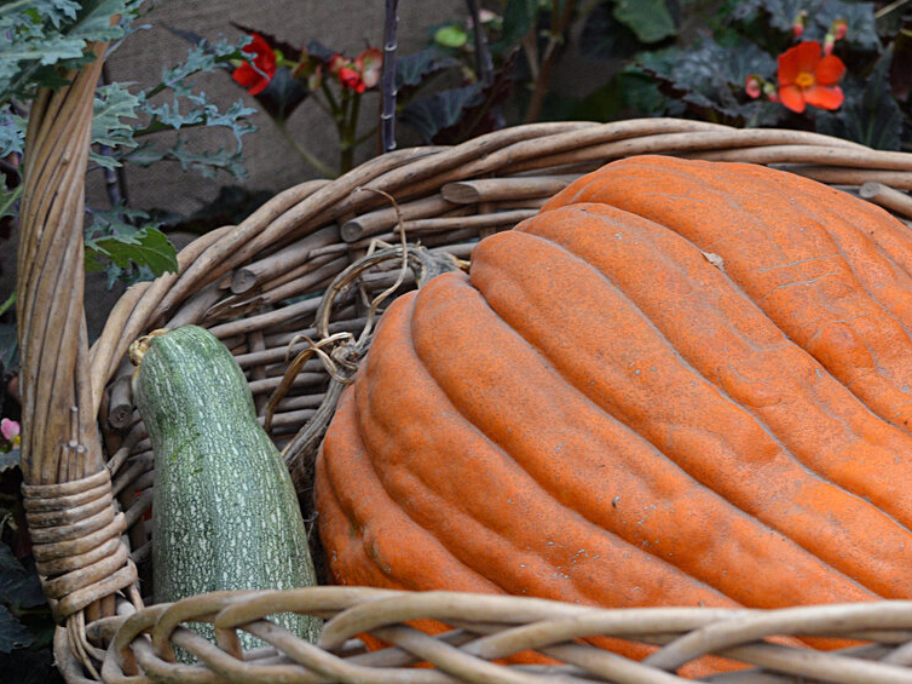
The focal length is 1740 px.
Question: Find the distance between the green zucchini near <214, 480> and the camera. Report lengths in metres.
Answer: 1.049 m

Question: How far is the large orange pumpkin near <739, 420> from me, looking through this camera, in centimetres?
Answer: 99.7 cm

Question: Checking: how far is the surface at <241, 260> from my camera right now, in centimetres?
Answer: 118.1 cm

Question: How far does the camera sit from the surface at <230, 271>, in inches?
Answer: 46.5 in

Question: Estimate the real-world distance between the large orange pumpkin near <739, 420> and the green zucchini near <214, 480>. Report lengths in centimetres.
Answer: 32.1 cm

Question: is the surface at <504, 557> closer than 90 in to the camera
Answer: yes

